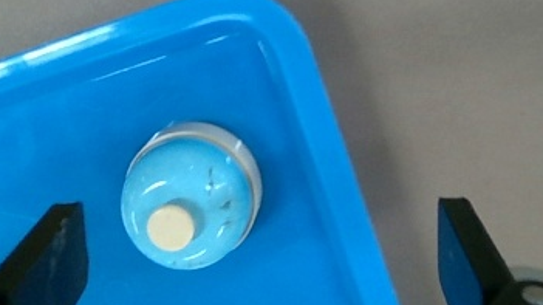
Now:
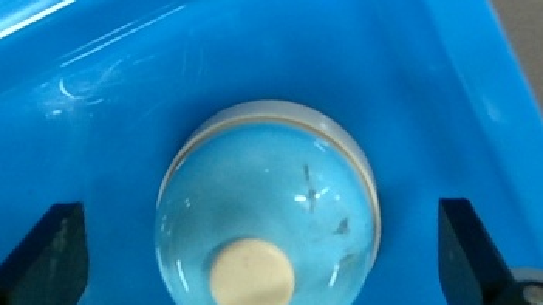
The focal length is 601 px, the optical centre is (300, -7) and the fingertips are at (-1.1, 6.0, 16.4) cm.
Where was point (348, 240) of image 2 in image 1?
[229, 212]
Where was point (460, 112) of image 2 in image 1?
[307, 150]
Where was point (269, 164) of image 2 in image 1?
[190, 165]
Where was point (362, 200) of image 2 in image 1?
[243, 191]
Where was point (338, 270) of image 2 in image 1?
[223, 227]
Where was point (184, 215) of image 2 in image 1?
[139, 188]
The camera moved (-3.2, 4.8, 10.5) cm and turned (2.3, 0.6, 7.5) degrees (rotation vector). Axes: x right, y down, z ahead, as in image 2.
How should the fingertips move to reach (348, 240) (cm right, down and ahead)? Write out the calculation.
Match in image 1: (229, 212)
Lens distortion: small
With the camera's turn undone = (229, 212) rotated by (-2.3, -0.6, -7.5) degrees = (253, 248)
Shift in x = 253 - 348 = -95 px
Pixels from centre = 253 - 300 = -47 px
Depth = (focal length * move right - pixels from centre * move ahead) / shift = (601 * (-3.2) - (-47) * 10.5) / (-95) = (-1923.2 - (-493.5)) / (-95) = -1429.7 / (-95) = 15.0 cm
Right of the camera = (x - centre x) * depth / focal length = (348 - 300) * 15.0 / 601 = 1.2 cm
Down from the camera = (y - centre y) * depth / focal length = (240 - (-7)) * 15.0 / 601 = 6.2 cm
Offset = (right, down, depth) - fingertips = (1.2, 6.2, 15.0) - (-1.1, 6.0, 16.4) = (2.3, 0.2, -1.4) cm
Between the fingers? maybe
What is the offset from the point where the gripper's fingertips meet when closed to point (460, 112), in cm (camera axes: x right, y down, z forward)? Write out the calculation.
Match in image 1: (307, 150)
Lens distortion: small
With the camera's turn undone = (307, 150) rotated by (-2.3, -0.6, -7.5) degrees = (323, 174)
Shift in x = 323 - 460 = -137 px
Pixels from centre = 323 - 300 = 23 px
Depth = (focal length * move right - pixels from centre * move ahead) / shift = (601 * (-3.2) - 23 * 10.5) / (-137) = (-1923.2 - 241.5) / (-137) = -2164.7 / (-137) = 15.8 cm
Right of the camera = (x - centre x) * depth / focal length = (460 - 300) * 15.8 / 601 = 4.2 cm
Down from the camera = (y - centre y) * depth / focal length = (112 - (-7)) * 15.8 / 601 = 3.1 cm
Offset = (right, down, depth) - fingertips = (4.2, 3.1, 15.8) - (-1.1, 6.0, 16.4) = (5.3, -2.9, -0.6) cm
Between the fingers? no
